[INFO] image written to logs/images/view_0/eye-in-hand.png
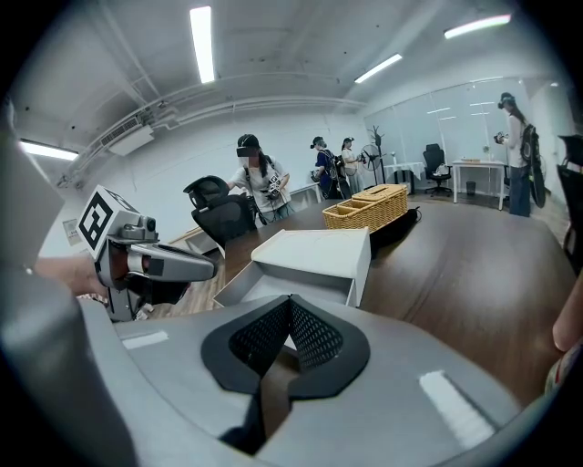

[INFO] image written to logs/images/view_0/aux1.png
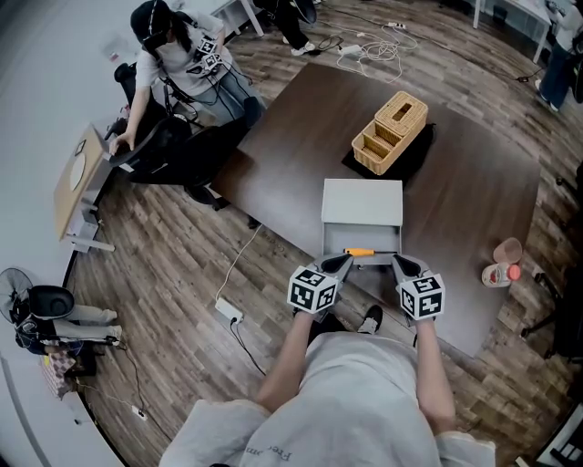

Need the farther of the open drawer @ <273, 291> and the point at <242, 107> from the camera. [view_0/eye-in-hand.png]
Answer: point at <242, 107>
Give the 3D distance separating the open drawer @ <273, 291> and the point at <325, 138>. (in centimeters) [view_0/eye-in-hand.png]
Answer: 399
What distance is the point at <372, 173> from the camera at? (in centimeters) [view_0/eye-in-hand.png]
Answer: 363
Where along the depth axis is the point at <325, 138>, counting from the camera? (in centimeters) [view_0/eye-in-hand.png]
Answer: 322
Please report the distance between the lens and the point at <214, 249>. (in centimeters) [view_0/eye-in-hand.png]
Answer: 282
